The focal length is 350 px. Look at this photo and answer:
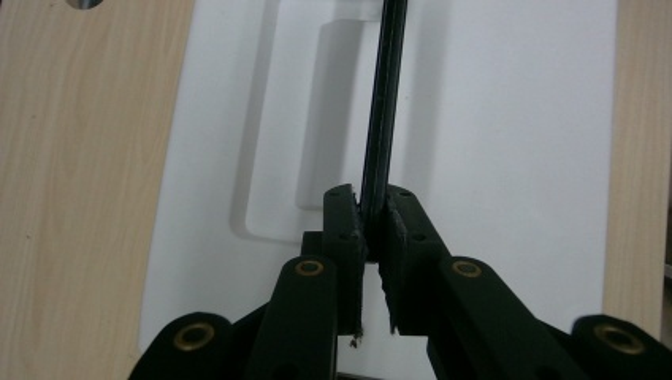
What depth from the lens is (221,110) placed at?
0.296 metres

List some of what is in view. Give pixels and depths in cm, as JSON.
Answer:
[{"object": "flat lid", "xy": [507, 159], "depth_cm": 27.1}]

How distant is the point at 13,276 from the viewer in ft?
1.002

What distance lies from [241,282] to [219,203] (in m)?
0.068

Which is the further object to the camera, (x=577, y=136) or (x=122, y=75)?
(x=122, y=75)

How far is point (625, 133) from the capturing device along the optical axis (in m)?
0.265

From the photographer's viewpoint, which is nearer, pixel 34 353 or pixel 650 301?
pixel 650 301

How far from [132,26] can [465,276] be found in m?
0.375

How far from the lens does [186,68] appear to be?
0.991 feet

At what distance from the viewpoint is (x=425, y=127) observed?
0.281 meters

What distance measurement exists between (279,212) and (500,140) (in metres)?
0.187

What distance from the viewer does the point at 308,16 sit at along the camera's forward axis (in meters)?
0.297

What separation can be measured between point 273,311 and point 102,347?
1.036ft

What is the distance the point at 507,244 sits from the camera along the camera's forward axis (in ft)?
0.864

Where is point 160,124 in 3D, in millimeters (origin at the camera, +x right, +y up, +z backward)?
(-157, 59, -307)

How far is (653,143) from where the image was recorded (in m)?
0.262

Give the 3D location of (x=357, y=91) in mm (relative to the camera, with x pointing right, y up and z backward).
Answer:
(18, 83, -286)

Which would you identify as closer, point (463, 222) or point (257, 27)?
point (463, 222)
